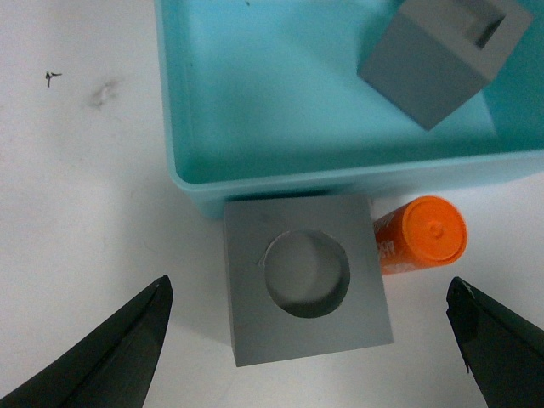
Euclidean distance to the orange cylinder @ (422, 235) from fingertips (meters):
0.136
